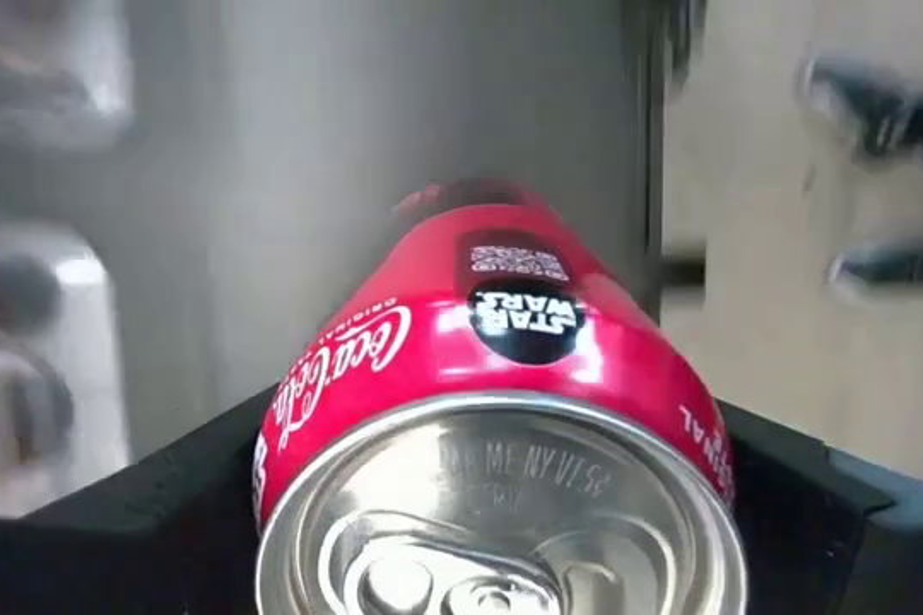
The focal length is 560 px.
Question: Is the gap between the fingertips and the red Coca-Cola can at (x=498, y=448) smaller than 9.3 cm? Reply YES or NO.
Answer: YES

